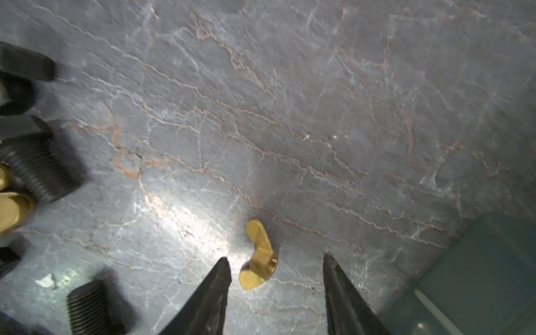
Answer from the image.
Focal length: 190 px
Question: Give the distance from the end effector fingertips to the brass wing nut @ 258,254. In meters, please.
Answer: 0.017 meters, roughly.

